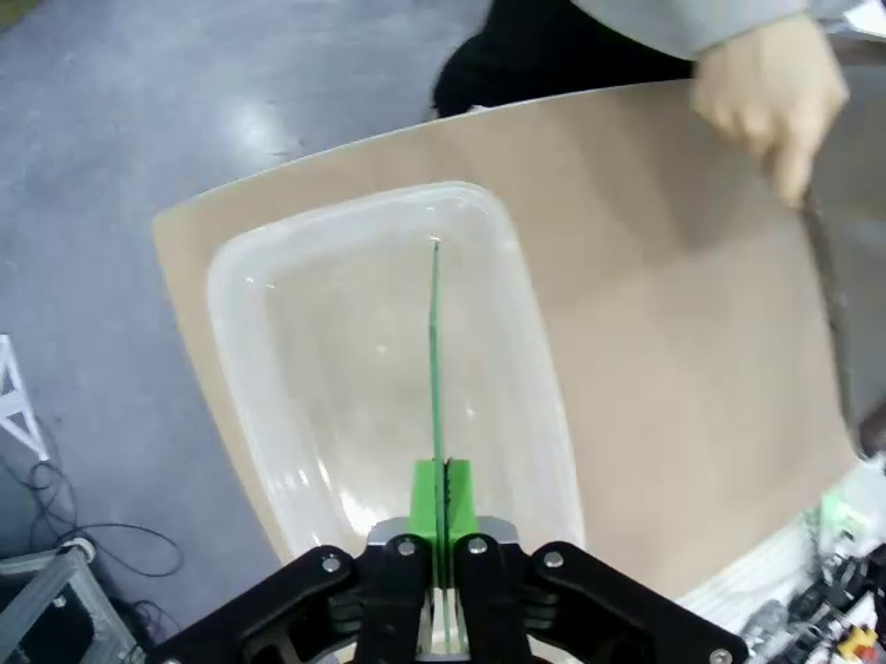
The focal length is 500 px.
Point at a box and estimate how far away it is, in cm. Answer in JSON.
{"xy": [296, 374], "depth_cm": 40.7}
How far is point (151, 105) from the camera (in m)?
1.068
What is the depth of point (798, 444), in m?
0.538
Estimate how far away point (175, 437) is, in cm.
119.0
